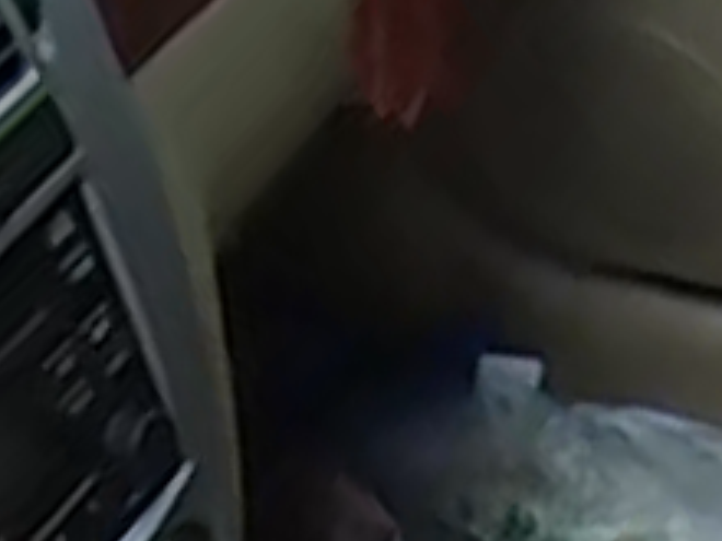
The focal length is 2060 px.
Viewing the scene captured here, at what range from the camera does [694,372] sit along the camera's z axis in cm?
132.9

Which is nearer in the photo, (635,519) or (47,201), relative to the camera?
(47,201)

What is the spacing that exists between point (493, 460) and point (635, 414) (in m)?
0.119

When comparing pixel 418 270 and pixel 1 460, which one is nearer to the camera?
pixel 1 460

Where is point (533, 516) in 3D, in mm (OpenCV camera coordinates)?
(113, 161, 1340)

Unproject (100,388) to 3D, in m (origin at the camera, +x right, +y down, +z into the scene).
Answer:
(-0.082, 0.037, 0.655)

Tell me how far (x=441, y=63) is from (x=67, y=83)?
0.842ft

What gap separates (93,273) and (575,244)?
705mm

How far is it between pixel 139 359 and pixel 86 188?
0.060 m

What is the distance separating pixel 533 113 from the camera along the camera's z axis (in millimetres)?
1288

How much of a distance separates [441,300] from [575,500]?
0.159 meters

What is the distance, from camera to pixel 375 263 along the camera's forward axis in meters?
1.331

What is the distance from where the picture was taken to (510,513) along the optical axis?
4.416 feet

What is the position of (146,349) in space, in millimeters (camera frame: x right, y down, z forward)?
(-70, 26, 676)

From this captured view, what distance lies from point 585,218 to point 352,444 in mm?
207

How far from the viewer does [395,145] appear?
1317mm

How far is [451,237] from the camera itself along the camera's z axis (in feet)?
4.411

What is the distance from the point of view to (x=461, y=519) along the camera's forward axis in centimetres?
133.1

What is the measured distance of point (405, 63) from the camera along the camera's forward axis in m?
0.410

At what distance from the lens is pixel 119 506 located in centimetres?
66.4
